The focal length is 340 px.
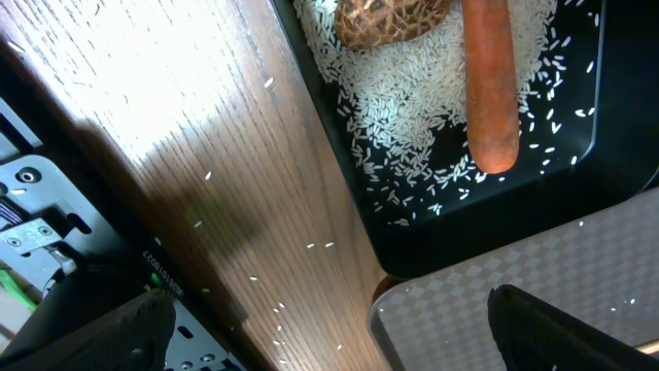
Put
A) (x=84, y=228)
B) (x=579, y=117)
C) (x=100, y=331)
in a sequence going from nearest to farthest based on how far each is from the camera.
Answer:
1. (x=100, y=331)
2. (x=84, y=228)
3. (x=579, y=117)

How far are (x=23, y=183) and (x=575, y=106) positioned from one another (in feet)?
1.084

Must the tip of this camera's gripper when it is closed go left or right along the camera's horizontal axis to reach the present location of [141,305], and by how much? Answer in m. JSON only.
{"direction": "left", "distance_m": 0.045}

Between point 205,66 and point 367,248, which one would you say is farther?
point 367,248

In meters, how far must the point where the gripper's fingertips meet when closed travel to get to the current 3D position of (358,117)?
0.134

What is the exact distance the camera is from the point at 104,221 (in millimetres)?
190

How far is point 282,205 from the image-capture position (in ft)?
0.769

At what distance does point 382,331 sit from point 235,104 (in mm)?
248

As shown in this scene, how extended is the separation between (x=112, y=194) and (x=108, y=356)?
168mm

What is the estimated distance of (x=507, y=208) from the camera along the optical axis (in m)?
0.246

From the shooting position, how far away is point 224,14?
0.558ft

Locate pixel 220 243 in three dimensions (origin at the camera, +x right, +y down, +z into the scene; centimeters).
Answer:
(-8.1, 4.2, 24.4)

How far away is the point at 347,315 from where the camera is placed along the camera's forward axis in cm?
30.6

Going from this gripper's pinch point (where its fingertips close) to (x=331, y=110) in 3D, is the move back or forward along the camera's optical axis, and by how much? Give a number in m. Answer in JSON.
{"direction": "forward", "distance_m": 0.105}

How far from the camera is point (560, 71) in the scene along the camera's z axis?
0.681ft

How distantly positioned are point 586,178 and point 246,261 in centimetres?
25.7

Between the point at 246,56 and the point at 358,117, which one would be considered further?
the point at 358,117

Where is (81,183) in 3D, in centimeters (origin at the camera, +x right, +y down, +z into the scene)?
(-13.8, -0.1, 18.2)

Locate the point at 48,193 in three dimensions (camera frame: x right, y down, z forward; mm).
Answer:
(-150, 4, 176)

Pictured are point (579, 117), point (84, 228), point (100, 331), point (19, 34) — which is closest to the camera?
point (100, 331)

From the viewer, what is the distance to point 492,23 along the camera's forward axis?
0.166 metres

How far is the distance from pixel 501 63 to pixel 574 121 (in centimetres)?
9.6

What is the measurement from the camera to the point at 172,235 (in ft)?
0.770

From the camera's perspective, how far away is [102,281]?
0.643 ft

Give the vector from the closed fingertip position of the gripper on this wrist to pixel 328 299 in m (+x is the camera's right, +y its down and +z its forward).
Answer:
(-0.002, 0.065, 0.195)

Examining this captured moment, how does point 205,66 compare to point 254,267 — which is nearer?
point 205,66

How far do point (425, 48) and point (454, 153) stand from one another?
7.4 cm
